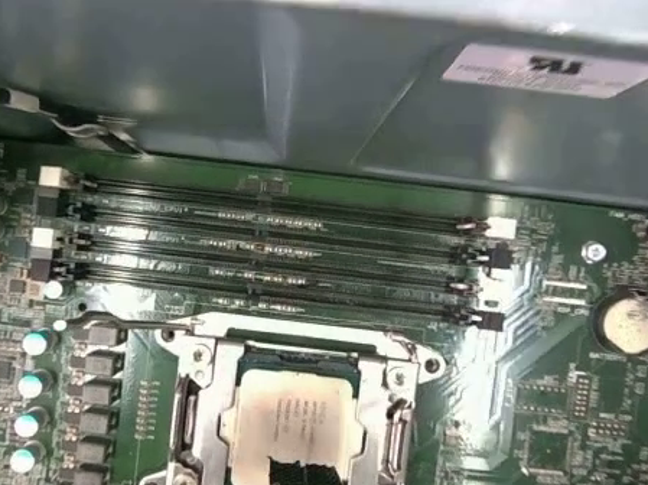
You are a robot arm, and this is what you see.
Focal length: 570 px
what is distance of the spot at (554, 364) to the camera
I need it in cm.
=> 21.3 cm.
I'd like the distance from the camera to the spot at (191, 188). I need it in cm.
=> 20.2 cm.
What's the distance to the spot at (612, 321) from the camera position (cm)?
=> 20.9 cm.
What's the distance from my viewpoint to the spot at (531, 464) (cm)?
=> 21.1 cm.
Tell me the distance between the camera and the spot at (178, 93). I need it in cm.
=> 14.3 cm.
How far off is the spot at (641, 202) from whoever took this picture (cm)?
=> 21.0 cm.
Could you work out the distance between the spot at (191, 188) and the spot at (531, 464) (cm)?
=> 15.8 cm.
